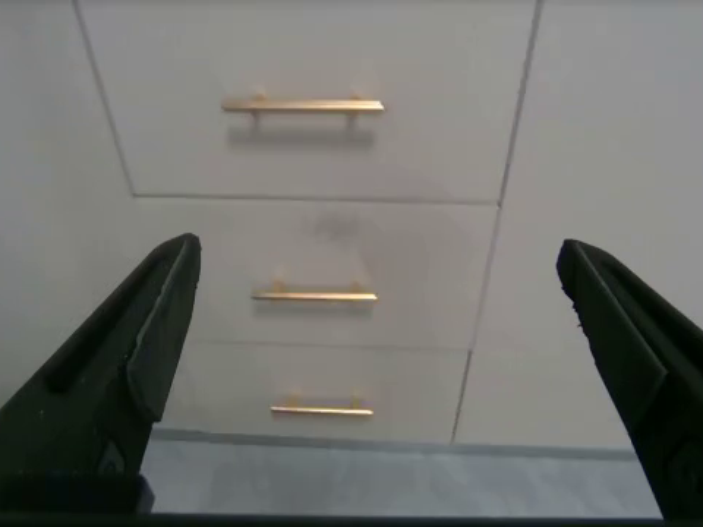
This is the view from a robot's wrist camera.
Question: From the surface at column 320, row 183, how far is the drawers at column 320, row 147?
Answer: ~0.04 meters

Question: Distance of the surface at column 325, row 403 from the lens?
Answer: Roughly 0.70 meters.

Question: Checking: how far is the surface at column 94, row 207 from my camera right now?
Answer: It's 0.50 meters away.

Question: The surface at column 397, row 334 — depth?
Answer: Depth: 0.60 meters.

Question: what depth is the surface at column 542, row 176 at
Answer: 0.45 meters, roughly.

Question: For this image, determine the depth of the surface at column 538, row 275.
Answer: Depth: 0.53 meters.

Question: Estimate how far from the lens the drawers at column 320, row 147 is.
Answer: Estimated at 0.45 meters.

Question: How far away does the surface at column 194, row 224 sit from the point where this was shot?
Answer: It's roughly 0.51 meters from the lens.

